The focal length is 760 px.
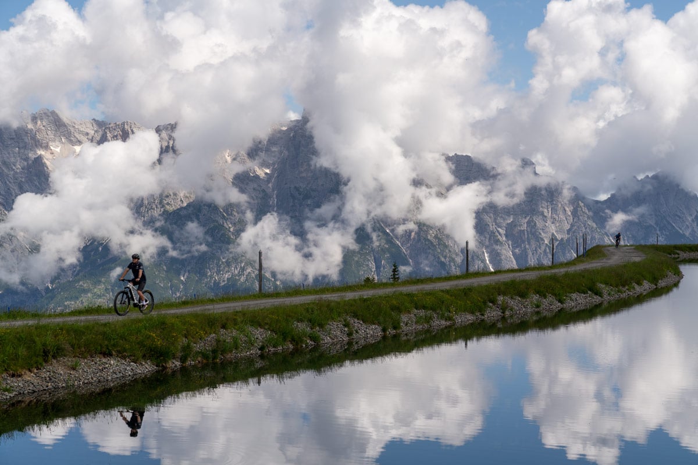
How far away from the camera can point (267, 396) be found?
3353 centimetres

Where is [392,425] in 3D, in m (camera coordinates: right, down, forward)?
(1.64, 7.30, 28.55)

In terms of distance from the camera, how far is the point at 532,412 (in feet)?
102

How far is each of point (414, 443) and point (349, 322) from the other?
26.5 m

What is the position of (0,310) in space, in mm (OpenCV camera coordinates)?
(-22254, 4956, 48250)

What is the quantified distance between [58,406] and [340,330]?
23.4 m

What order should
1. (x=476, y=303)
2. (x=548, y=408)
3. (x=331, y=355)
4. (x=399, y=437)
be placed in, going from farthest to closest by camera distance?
(x=476, y=303)
(x=331, y=355)
(x=548, y=408)
(x=399, y=437)

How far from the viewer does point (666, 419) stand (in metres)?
30.0

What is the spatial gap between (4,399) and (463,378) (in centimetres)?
2118

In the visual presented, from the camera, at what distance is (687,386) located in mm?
36844

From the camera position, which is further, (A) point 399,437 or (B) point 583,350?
(B) point 583,350

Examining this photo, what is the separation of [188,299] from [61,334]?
2155 cm

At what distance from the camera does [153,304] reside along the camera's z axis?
47.6 m

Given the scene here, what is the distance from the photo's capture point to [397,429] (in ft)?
92.0

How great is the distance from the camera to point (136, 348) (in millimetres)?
38312

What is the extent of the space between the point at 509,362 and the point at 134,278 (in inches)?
898

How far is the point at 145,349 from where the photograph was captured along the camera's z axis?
127ft

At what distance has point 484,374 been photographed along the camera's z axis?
39.6 m

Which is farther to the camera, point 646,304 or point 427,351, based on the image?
point 646,304

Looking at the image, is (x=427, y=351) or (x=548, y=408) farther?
(x=427, y=351)

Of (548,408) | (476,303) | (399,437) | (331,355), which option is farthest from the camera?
(476,303)

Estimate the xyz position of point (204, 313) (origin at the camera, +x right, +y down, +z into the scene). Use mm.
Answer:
(-8914, 4968, 46625)

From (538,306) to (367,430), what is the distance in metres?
49.5
